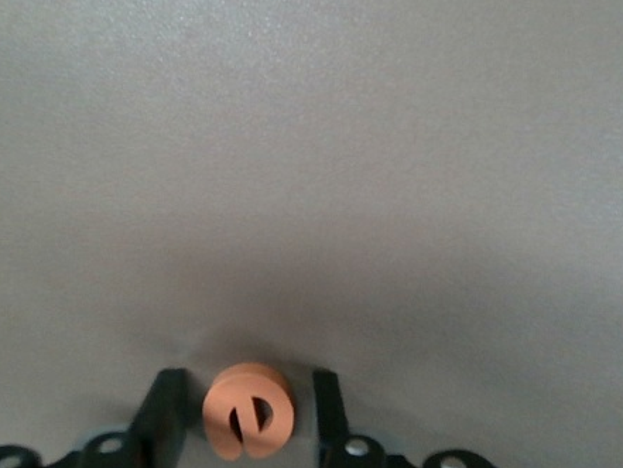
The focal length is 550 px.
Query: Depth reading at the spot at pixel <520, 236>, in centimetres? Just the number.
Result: 15.3
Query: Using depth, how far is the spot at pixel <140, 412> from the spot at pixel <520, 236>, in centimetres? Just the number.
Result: 11.0
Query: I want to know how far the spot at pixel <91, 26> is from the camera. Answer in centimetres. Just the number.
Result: 14.1
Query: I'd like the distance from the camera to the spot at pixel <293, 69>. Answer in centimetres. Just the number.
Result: 14.4
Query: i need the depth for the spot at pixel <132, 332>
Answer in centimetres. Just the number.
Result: 15.5
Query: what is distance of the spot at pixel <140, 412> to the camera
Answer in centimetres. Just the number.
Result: 13.5
